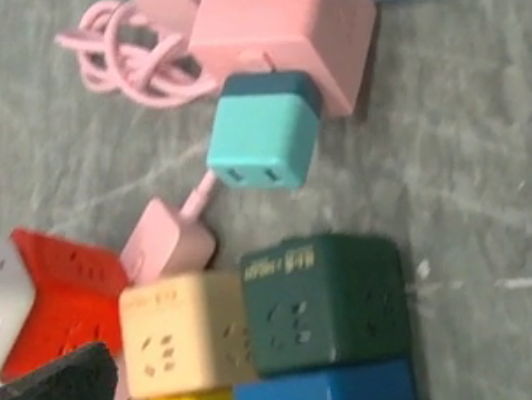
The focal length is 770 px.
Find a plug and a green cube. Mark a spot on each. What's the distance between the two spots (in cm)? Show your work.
Plug: at (262, 142), depth ≈ 31.8 cm
Green cube: at (326, 280), depth ≈ 32.0 cm
Difference across the image ≈ 6.3 cm
Depth difference = 32.0 − 31.8 = 0.2 cm
Distance = √(difference across the image² + depth difference²) = √(6.3² + 0.2²) = 6.3 cm
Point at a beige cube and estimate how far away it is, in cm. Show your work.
Position in the image: (184, 328)
Edge pixels: (174, 276), (192, 391)
Span in the image = √((192 − 174)² + (391 − 276)²) = 116 px
Physical span ≈ 5.6 cm
Depth = focal length × physical span / span in the image = 770 × 5.6 / 116 = 37.2 cm
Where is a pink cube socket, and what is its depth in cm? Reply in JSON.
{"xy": [288, 6], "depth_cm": 31.7}
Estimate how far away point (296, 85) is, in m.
0.32
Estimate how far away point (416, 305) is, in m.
0.36
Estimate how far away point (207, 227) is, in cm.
44.6
